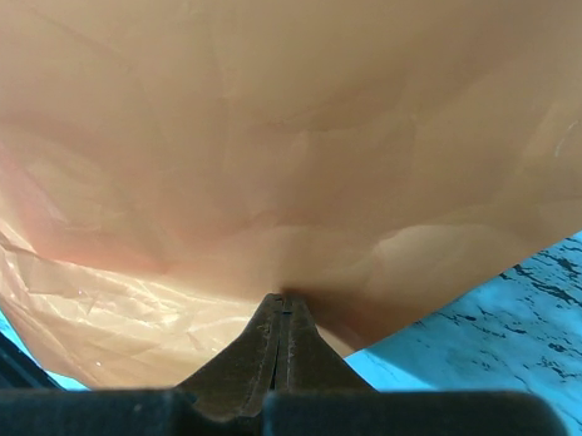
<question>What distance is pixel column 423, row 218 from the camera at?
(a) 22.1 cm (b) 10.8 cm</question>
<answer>(b)</answer>
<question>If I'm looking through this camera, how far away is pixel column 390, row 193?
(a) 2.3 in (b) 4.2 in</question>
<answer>(b)</answer>
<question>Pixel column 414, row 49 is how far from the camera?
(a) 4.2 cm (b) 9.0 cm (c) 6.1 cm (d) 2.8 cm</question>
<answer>(b)</answer>
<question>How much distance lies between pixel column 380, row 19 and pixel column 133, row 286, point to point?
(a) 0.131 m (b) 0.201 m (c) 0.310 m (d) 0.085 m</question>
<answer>(a)</answer>
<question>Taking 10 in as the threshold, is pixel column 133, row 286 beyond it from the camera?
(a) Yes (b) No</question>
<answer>(b)</answer>
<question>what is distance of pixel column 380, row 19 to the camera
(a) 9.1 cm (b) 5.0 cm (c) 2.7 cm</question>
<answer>(a)</answer>
